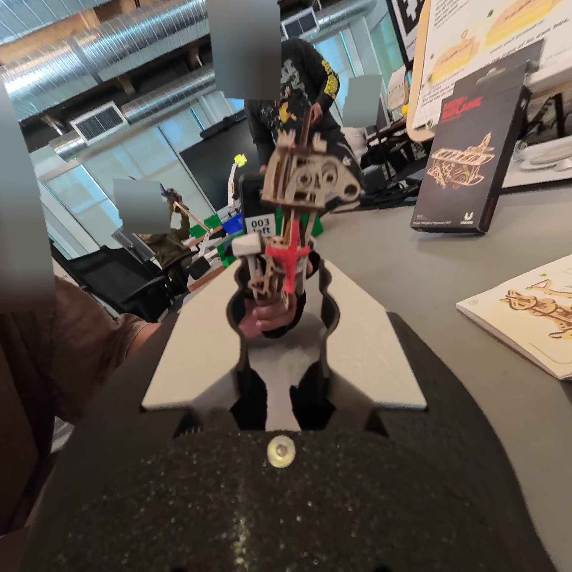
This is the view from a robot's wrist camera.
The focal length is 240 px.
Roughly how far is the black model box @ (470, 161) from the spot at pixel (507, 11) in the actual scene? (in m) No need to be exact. 0.18 metres.
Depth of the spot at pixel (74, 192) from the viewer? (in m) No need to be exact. 4.31 metres.
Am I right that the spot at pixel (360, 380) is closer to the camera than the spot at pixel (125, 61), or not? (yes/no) Yes.
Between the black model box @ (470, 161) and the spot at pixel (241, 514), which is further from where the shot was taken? The black model box @ (470, 161).
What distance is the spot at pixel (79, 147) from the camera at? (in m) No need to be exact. 3.62 metres.
